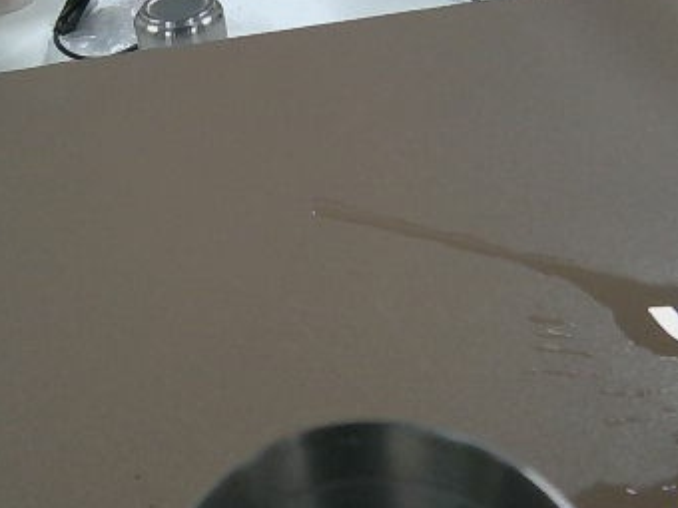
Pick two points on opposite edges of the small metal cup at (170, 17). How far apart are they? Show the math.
True size ≈ 5.4 cm
Endpoints: (134, 22), (221, 12)
Size in pixels = √((221 - 134)² + (22 - 12)²) = 88 px
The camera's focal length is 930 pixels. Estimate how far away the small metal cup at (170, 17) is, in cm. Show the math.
Distance = focal length × true size / size in pixels = 930 × 5.4 / 88 = 57.1 cm
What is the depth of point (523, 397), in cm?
25.2
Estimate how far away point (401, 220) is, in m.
0.316
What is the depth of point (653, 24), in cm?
39.4
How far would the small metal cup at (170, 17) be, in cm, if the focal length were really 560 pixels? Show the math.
Distance = focal length × true size / size in pixels = 560 × 5.4 / 88 = 34.4 cm
